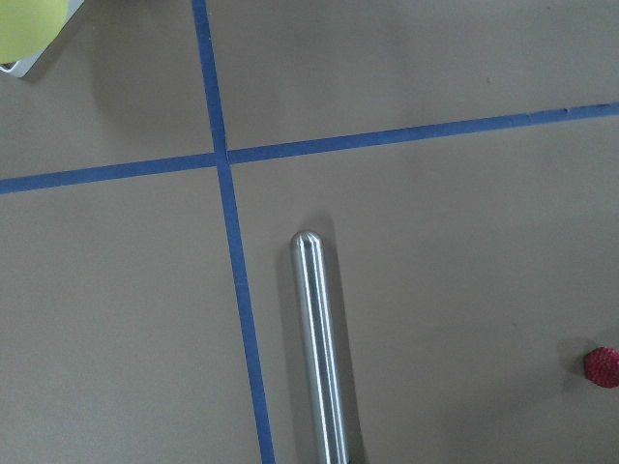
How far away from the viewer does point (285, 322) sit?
13.3 inches.
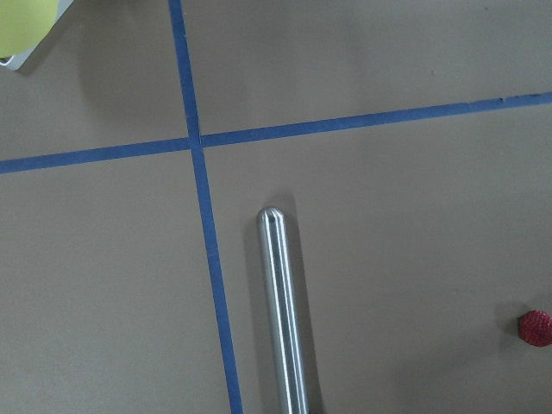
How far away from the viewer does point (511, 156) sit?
13.8 inches.
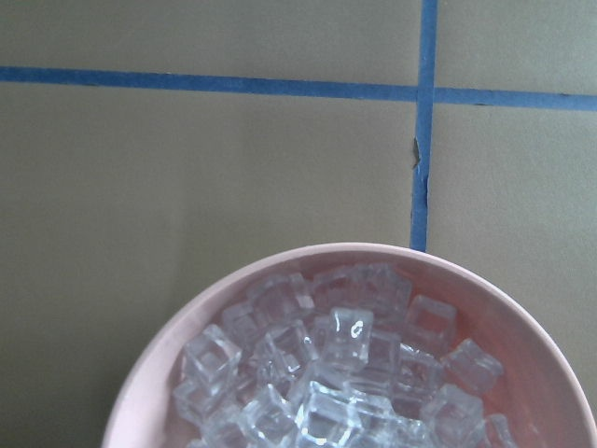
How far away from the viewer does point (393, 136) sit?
10.8 inches.
